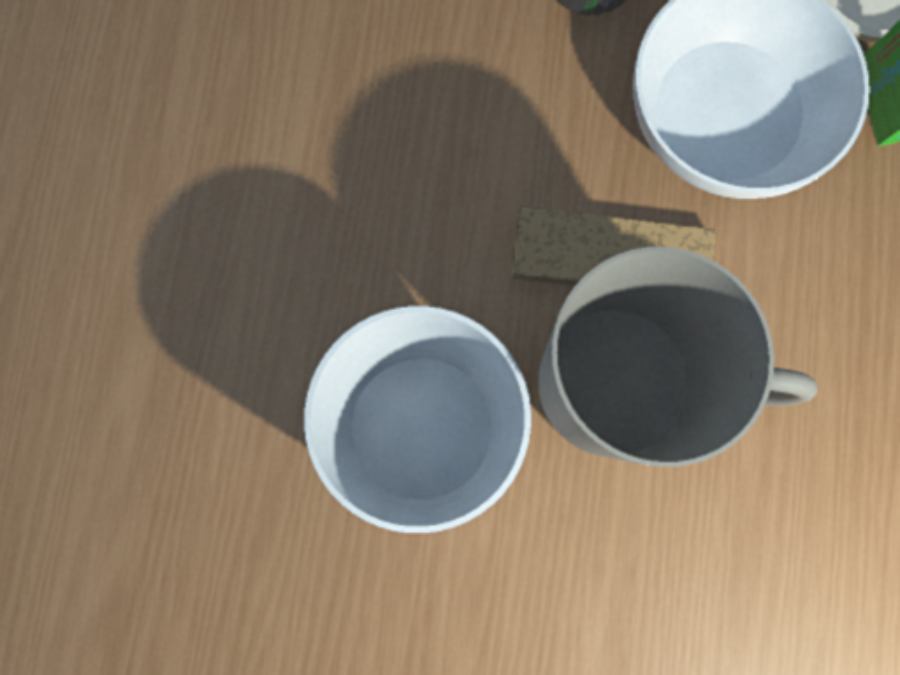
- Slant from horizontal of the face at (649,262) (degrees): 87
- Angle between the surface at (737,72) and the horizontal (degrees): 0
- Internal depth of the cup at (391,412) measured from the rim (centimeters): 8
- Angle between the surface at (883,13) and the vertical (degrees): 90
